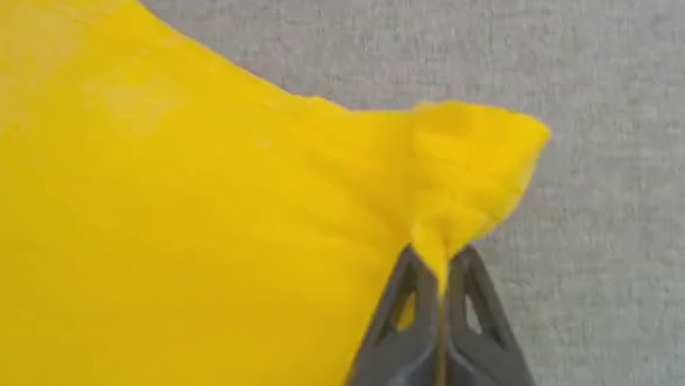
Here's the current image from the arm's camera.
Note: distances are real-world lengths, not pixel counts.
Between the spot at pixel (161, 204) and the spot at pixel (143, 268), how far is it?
0.018 m

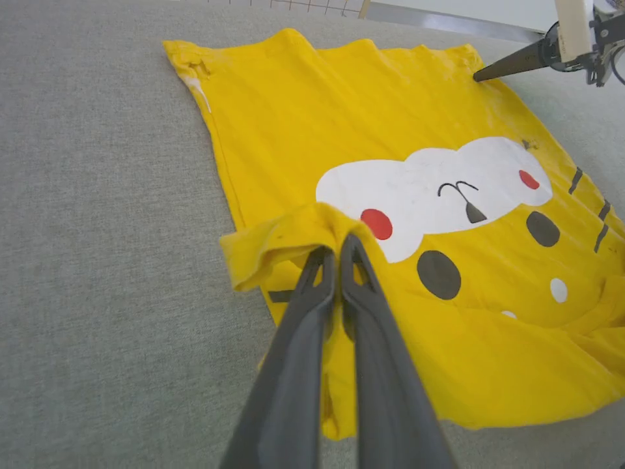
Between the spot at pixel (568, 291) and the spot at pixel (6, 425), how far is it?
0.342 m

